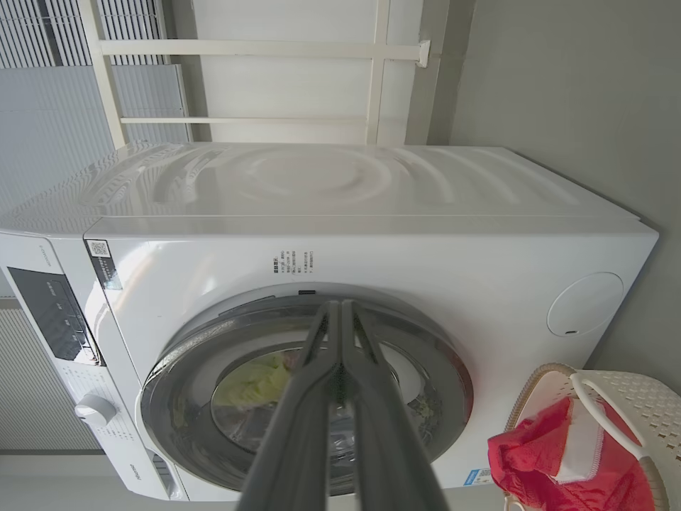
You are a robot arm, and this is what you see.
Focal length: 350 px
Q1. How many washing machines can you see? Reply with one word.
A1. One

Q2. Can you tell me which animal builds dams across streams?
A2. The beaver

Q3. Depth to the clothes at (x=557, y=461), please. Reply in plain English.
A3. It's 405mm away.

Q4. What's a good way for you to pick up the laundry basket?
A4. Lift it by its handle

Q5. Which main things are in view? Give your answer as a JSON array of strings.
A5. ["washing machine", "laundry basket", "red cloth", "gripper", "white railing"]

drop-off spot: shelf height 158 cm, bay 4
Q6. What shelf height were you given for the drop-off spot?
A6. 158 cm

